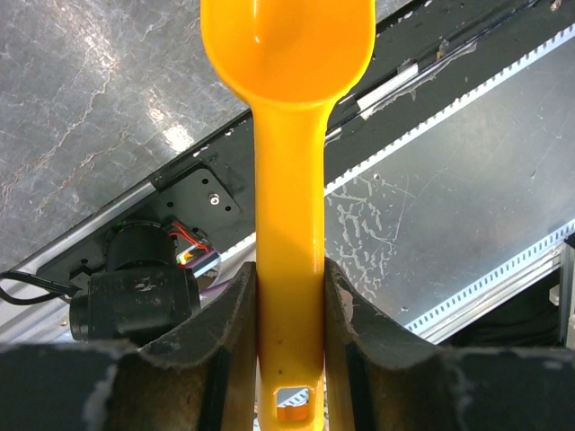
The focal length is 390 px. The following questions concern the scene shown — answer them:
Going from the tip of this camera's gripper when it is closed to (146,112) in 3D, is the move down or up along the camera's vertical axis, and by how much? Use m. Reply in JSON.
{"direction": "up", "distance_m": 0.105}

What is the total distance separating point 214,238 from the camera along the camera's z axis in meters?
0.42

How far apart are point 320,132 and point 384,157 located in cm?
31.7

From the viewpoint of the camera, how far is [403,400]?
4.5 centimetres

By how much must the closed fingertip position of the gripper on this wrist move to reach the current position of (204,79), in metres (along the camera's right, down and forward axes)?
(-0.071, -0.133, 0.176)

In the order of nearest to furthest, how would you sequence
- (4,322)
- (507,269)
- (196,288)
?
(196,288) → (4,322) → (507,269)

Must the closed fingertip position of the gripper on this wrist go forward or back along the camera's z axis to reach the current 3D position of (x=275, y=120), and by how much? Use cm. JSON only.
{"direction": "back", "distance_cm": 2.2}

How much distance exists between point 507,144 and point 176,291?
43.5 cm

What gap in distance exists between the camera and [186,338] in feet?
0.25

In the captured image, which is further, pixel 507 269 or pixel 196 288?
pixel 507 269

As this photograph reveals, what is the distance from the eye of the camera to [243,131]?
361 mm

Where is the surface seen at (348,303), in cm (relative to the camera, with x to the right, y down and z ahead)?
(1.5, 2.2, 9.7)

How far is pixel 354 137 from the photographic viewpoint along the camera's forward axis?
0.40m

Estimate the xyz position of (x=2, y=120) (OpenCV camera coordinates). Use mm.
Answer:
(-215, -72, 296)

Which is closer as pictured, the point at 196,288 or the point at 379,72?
the point at 196,288

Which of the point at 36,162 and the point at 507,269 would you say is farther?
the point at 507,269

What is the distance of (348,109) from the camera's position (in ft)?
1.26

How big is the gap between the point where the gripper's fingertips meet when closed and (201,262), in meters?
0.30

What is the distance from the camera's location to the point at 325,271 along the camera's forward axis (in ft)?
0.41

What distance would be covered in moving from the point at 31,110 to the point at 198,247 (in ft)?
0.63

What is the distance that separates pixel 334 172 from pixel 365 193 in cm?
5.5

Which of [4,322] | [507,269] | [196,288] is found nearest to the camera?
[196,288]

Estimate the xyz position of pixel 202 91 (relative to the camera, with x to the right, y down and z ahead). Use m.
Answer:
(-0.072, -0.105, 0.330)

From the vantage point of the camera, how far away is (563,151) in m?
0.53

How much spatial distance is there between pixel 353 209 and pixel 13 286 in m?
0.36

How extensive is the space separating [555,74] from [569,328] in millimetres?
650

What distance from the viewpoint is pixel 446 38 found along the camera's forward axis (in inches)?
14.65
